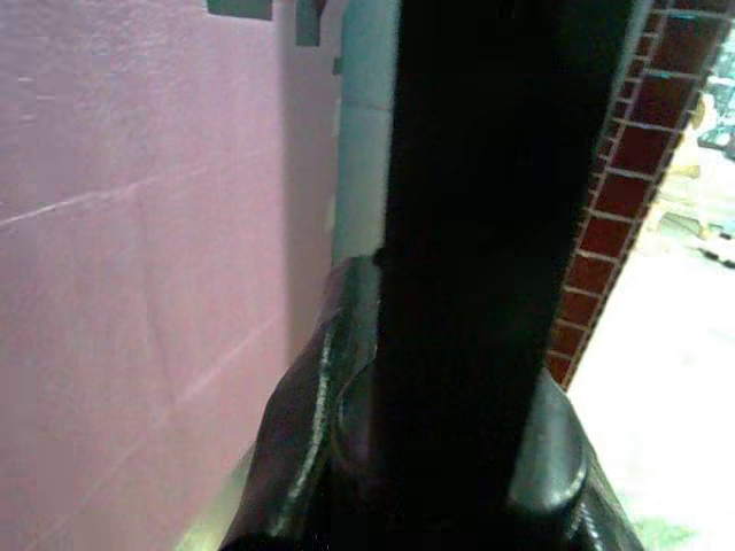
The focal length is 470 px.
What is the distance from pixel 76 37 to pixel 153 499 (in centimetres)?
32.1

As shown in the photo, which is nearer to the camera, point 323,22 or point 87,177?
point 87,177

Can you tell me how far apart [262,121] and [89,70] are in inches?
5.97

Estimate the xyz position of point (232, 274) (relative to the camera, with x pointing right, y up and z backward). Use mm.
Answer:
(-113, 0, -381)

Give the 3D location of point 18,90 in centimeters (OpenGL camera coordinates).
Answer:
(-14.9, 7.8, -19.7)

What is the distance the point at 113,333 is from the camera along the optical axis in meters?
0.278

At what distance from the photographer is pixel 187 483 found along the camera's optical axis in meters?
0.401

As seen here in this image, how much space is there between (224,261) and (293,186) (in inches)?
4.43

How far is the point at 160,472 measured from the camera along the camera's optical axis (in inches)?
14.12

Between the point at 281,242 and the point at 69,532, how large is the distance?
10.54 inches

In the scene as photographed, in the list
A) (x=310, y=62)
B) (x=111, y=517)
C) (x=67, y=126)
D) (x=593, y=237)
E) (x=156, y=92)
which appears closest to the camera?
(x=67, y=126)

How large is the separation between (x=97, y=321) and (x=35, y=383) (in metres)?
0.042

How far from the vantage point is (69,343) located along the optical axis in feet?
0.827

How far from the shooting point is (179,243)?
31.1 cm

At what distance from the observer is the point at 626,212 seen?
1.647ft

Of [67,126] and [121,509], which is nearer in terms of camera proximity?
[67,126]

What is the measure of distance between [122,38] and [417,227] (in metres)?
0.248

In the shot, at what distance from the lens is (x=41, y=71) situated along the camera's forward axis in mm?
204

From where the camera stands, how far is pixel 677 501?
985mm

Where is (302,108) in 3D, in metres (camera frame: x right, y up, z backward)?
(-0.062, 0.149, -0.420)

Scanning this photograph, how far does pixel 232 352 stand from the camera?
413 mm

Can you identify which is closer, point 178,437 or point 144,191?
point 144,191

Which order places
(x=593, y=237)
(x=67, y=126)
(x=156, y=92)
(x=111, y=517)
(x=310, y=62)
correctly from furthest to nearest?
(x=593, y=237) → (x=310, y=62) → (x=111, y=517) → (x=156, y=92) → (x=67, y=126)
